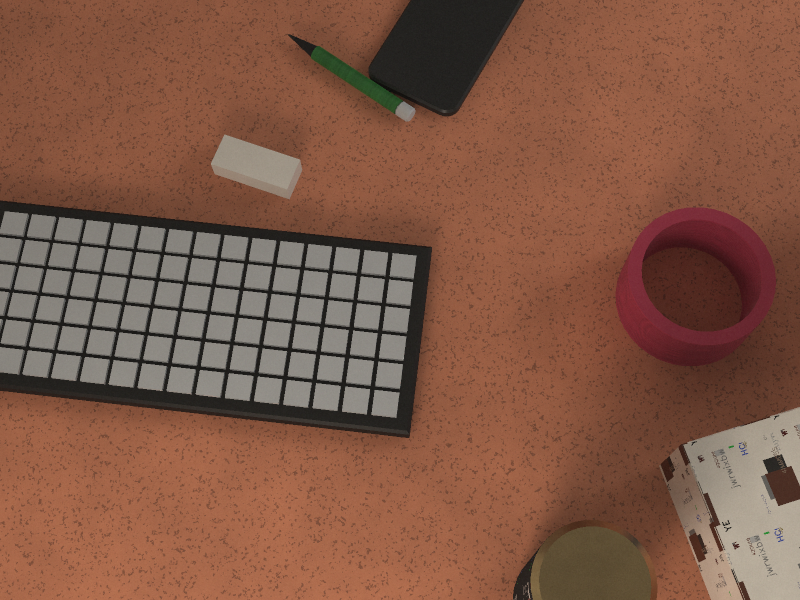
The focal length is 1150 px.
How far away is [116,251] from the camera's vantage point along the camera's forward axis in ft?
2.540

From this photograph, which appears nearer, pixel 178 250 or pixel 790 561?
pixel 790 561

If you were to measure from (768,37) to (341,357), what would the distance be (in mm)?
395

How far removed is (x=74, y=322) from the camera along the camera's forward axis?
75.8cm

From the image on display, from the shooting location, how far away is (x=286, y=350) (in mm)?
753

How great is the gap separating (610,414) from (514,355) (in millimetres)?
73

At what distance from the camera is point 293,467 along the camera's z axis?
0.742 metres

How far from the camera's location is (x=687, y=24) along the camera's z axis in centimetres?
84.7

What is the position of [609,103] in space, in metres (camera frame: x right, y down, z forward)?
(0.150, -0.141, 0.826)

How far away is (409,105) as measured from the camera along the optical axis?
2.680 ft

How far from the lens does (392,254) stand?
771 mm

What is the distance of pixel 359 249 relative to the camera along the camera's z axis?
0.776 metres

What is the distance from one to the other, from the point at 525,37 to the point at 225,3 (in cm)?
22.4

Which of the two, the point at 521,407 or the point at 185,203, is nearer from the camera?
the point at 521,407

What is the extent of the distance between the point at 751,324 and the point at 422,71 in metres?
0.291

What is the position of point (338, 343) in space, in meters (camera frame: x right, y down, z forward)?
(-0.040, 0.028, 0.751)
